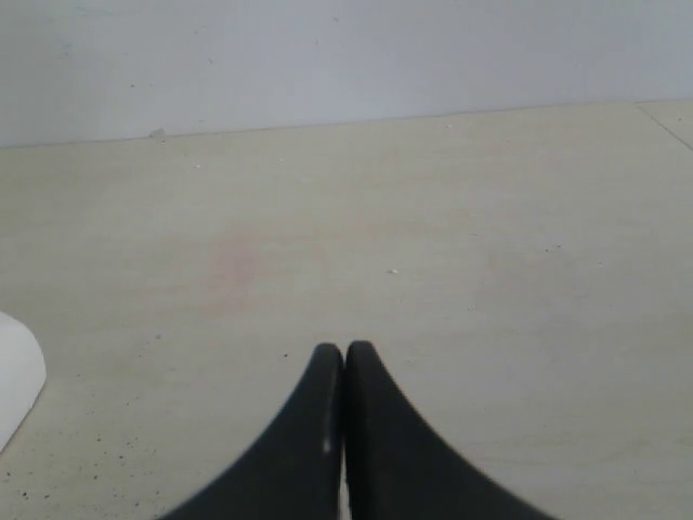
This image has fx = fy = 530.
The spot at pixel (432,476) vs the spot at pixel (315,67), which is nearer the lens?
The spot at pixel (432,476) sits closer.

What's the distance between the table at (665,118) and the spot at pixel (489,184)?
11.7 inches

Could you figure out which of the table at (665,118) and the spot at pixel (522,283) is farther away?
The table at (665,118) is the more distant one.

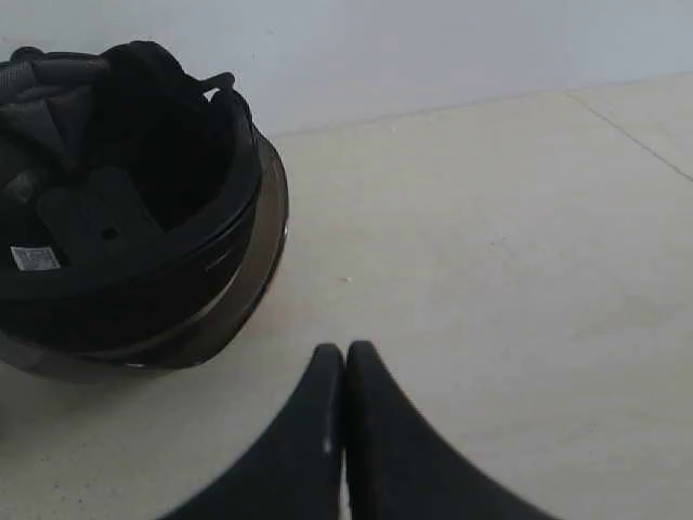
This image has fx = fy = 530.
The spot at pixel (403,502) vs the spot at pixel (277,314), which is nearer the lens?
The spot at pixel (403,502) sits closer.

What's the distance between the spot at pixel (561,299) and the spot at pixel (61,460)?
13.1 inches

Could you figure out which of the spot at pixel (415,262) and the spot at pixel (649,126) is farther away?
The spot at pixel (649,126) is the more distant one.

